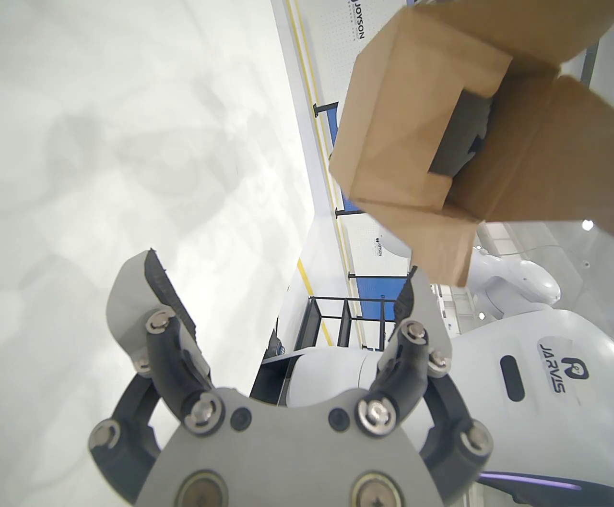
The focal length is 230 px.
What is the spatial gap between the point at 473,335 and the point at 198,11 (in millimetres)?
666

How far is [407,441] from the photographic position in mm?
50

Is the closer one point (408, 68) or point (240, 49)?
point (408, 68)

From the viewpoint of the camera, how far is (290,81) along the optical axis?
2.140 m

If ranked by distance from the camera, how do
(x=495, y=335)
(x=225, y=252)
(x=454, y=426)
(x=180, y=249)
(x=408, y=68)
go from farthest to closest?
(x=495, y=335)
(x=225, y=252)
(x=180, y=249)
(x=408, y=68)
(x=454, y=426)

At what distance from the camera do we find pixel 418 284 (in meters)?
0.107

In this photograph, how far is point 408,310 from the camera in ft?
0.319

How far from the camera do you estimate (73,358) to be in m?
0.154

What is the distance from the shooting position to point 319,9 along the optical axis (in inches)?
81.82

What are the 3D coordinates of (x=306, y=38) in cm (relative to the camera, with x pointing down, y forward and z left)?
(-229.9, 229.0, -13.5)

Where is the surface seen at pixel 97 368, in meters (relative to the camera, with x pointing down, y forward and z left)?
(0.086, 0.169, 0.152)

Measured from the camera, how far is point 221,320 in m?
0.318

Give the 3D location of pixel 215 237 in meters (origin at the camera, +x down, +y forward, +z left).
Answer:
(-0.027, 0.308, 0.104)

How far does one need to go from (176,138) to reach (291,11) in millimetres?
2956

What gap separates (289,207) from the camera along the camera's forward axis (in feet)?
1.828

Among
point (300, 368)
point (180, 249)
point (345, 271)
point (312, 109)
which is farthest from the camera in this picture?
point (345, 271)

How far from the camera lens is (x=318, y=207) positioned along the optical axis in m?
2.766

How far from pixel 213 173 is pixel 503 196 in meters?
0.298

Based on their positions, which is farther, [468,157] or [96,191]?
[96,191]

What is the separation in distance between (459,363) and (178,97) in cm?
57.4

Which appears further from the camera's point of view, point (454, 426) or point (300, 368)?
point (300, 368)

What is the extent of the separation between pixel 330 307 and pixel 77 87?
2777 millimetres

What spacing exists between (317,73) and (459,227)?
10.179 feet
